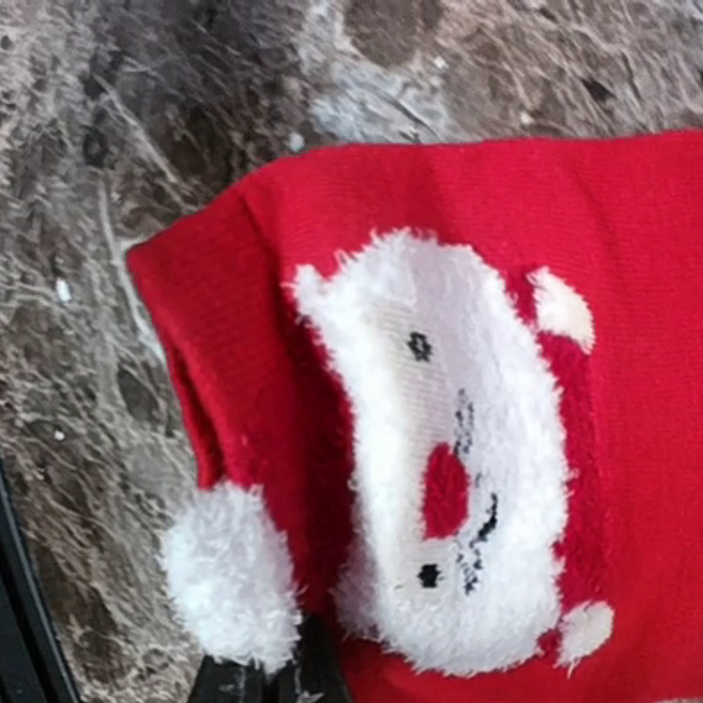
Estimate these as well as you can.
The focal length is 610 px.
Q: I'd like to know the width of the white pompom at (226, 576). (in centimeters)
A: Close to 1.5 cm.
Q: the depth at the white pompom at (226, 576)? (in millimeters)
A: The camera is 68 mm from the white pompom at (226, 576).
